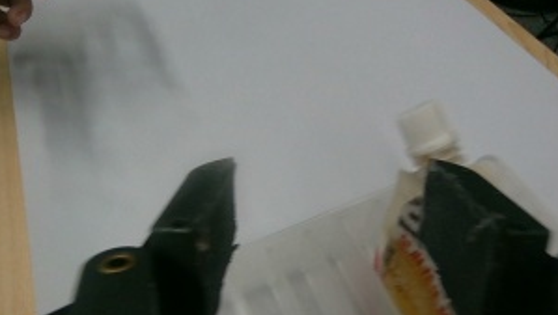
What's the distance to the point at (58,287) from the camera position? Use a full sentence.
Along the camera's viewing axis, the point at (58,287) is 29.1 cm out.

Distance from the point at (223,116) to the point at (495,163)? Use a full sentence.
The point at (495,163) and the point at (223,116) sit about 23.4 cm from each other.

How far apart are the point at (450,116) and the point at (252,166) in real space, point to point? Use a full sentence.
The actual distance between the point at (450,116) and the point at (252,166) is close to 18.8 cm.

